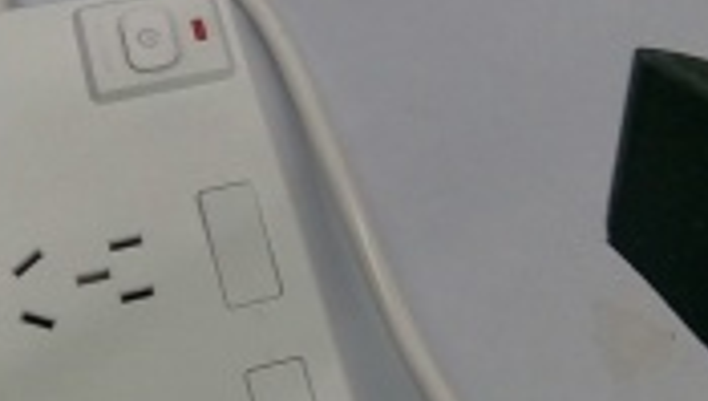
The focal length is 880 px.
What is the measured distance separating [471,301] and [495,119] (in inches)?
2.20

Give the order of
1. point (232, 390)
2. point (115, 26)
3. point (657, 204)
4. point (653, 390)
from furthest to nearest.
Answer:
point (653, 390), point (115, 26), point (232, 390), point (657, 204)

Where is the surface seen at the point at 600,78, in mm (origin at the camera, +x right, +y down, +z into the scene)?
(74, -38, 279)

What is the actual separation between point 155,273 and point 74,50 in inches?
2.52

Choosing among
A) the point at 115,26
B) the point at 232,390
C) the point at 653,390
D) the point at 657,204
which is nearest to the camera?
the point at 657,204

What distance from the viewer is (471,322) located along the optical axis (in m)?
0.243

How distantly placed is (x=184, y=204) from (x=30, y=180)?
38 mm

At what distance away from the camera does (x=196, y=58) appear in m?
0.227

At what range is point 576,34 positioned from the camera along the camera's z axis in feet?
0.928

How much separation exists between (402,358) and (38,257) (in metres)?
0.090

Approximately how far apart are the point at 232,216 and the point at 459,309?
68 millimetres

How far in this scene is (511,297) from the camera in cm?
24.8

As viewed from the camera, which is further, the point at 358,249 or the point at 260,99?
the point at 260,99

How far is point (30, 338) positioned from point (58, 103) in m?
0.059

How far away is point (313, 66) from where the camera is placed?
10.23 inches

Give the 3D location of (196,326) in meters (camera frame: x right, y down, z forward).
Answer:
(-0.037, 0.029, 0.205)

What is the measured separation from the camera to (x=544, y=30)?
28.1cm

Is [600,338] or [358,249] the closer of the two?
[358,249]

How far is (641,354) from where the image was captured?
0.824 feet

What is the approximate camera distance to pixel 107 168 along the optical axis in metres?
0.213

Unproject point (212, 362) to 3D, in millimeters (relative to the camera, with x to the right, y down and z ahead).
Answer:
(-33, 36, 203)

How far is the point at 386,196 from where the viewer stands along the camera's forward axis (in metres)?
0.250

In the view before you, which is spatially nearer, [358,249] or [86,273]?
[86,273]
